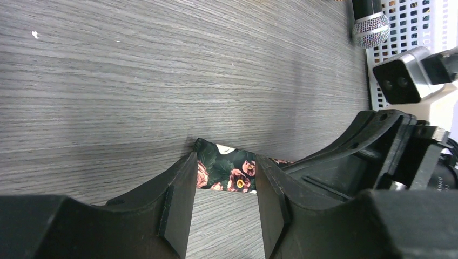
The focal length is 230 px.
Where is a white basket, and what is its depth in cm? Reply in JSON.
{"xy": [423, 21], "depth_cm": 31.7}
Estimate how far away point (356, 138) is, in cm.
18.8
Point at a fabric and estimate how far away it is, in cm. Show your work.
Location: (226, 163)
Edges: (223, 190), (226, 146)
Span in pixels = √((226 − 223)² + (190 − 146)²) = 44 px
True span ≈ 3.3 cm
Distance from the camera = focal length × true span / span in pixels = 230 × 3.3 / 44 = 17.2 cm
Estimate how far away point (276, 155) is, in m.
0.245
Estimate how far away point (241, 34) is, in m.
0.201
